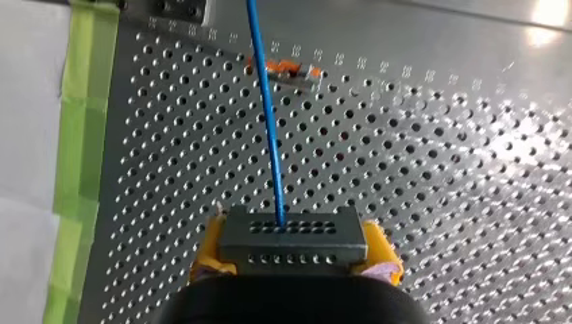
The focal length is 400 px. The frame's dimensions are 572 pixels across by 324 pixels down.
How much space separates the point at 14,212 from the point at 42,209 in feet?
0.12

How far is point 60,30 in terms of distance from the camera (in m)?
0.40

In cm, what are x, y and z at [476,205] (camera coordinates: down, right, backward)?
(2.9, 17.1, -36.8)

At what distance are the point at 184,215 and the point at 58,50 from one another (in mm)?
205

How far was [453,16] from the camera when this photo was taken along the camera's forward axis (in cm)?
34.5

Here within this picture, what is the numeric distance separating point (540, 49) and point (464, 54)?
0.196ft

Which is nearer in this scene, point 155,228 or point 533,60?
point 533,60

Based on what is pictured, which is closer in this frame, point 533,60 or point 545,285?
point 533,60

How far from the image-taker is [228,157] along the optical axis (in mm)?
395

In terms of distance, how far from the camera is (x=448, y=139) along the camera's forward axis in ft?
1.19

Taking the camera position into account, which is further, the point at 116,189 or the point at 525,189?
the point at 116,189

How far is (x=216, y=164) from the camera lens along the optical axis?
0.40 m

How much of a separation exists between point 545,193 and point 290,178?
226 mm

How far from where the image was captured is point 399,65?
0.36 meters

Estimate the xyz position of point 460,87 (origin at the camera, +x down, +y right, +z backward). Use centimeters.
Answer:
(-7.5, 15.0, -35.4)

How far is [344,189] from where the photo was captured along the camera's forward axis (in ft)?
1.27

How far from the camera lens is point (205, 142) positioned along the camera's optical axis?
396mm
